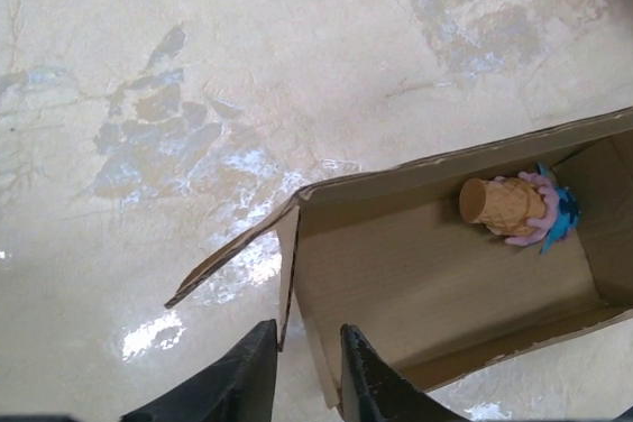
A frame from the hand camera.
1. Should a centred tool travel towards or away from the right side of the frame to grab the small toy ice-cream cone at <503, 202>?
towards
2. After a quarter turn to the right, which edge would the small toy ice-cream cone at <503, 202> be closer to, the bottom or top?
bottom
